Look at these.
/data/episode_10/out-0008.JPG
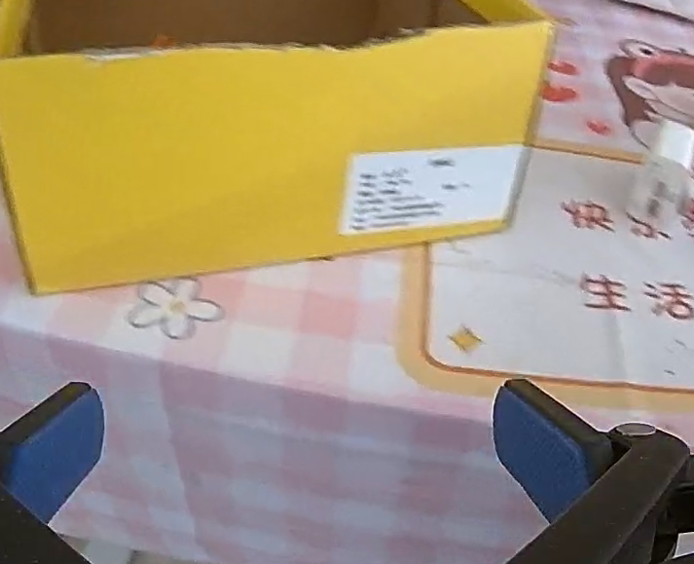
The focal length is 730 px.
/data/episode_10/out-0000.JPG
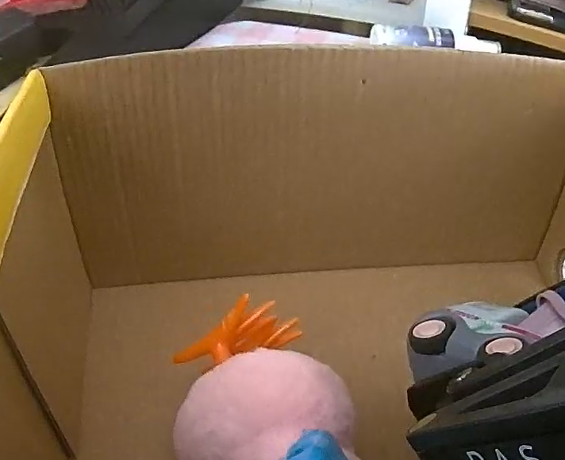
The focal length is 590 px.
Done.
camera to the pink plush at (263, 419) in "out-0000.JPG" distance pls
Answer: 169 mm
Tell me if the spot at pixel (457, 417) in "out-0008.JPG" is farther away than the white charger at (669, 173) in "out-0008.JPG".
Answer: no
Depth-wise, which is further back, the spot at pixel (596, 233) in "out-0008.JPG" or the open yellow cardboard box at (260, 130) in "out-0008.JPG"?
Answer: the spot at pixel (596, 233) in "out-0008.JPG"
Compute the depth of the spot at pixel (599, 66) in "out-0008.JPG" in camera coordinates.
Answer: 540 mm
